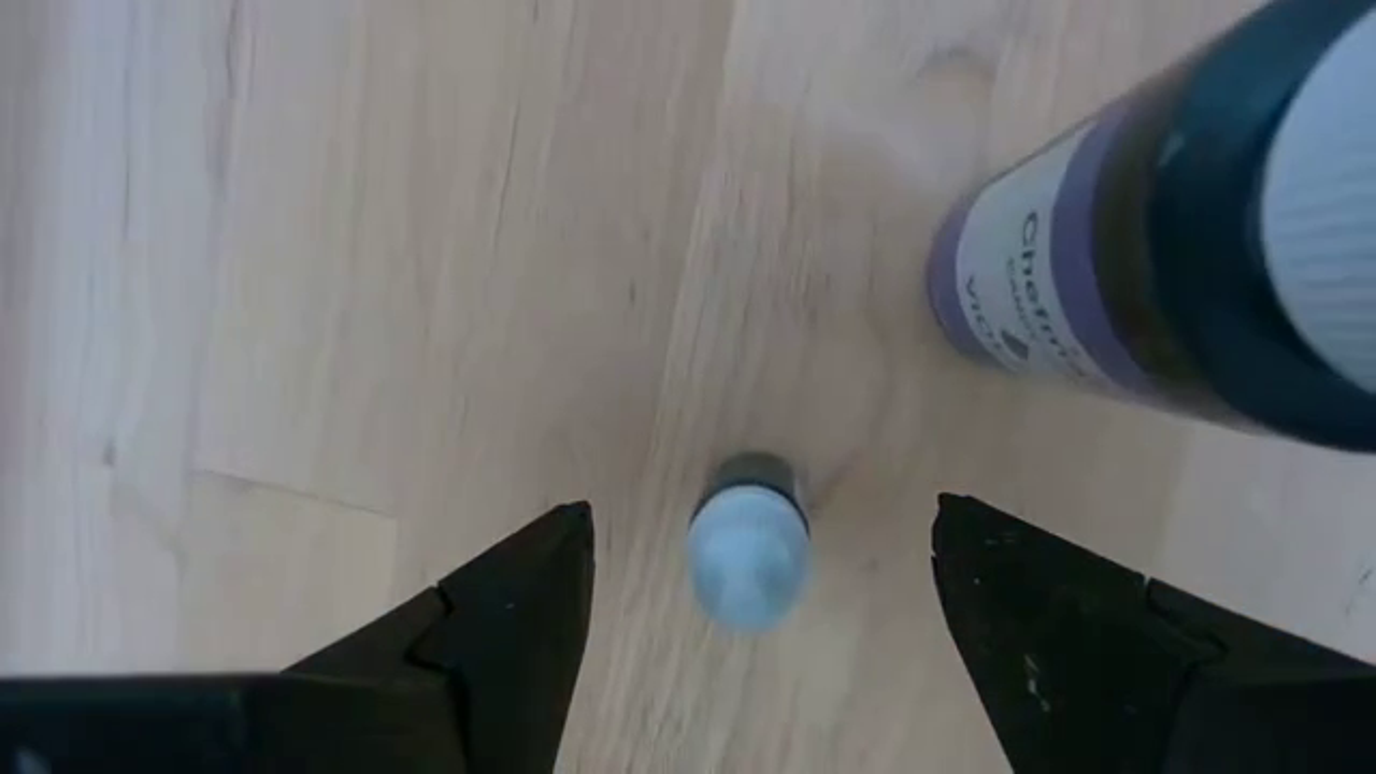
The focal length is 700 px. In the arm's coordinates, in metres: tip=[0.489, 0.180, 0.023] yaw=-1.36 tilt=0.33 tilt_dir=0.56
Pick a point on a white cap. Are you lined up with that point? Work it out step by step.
White cap: pixel (747, 534)
Spot straight below the gripper: (758, 515)
Gap right in the picture: about -0.001 m
Gap up in the picture: about 0.002 m
Picture right, in the arm's axes = (cos(yaw), sin(yaw)) = (cos(-1.36), sin(-1.36)) = (0.209, -0.978)
Picture up, in the arm's axes = (-sin(yaw), cos(yaw)) = (0.978, 0.209)
Move = gap right * picture right + gap up * picture up = -0.001 * (0.209, -0.978) + 0.002 * (0.978, 0.209) = (0.002, 0.001) m
New position = tip + move = (0.489, 0.180) + (0.002, 0.001) = (0.491, 0.181) m
Length of the move = sqrt(0.002^2 + 0.001^2) = 0.002 m
Lined up (within 0.02 m)? 0.002 < 0.02, so yes
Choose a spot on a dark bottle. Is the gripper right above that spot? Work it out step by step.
Dark bottle: pixel (1153, 265)
Spot straight below the gripper: (758, 515)
Gap right in the picture: about 0.030 m
Gap up in the picture: about 0.030 m
Picture right, in the arm's axes = (cos(yaw), sin(yaw)) = (cos(-1.36), sin(-1.36)) = (0.209, -0.978)
Picture up, in the arm's axes = (-sin(yaw), cos(yaw)) = (0.978, 0.209)
Move = gap right * picture right + gap up * picture up = 0.030 * (0.209, -0.978) + 0.030 * (0.978, 0.209) = (0.036, -0.023) m
New position = tip + move = (0.489, 0.180) + (0.036, -0.023) = (0.525, 0.157) m
Length of the move = sqrt(0.036^2 + (-0.023)^2) = 0.043 m
Lined up (within 0.02 m)? 0.043 >= 0.02, so no
